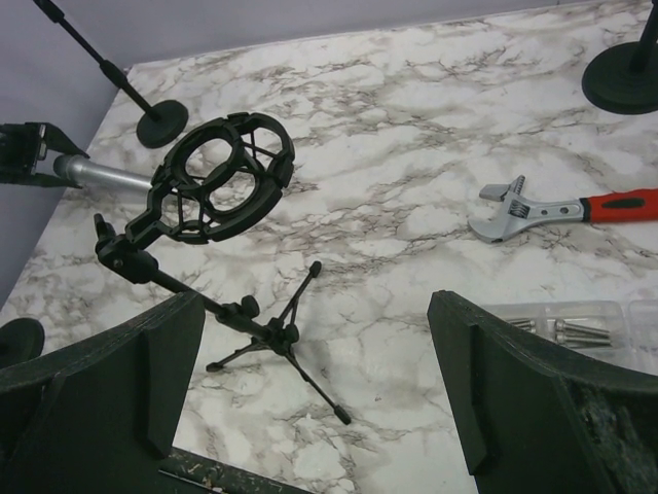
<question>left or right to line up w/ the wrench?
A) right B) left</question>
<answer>A)</answer>
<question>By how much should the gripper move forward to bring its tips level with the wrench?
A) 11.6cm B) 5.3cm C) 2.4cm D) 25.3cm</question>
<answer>D)</answer>
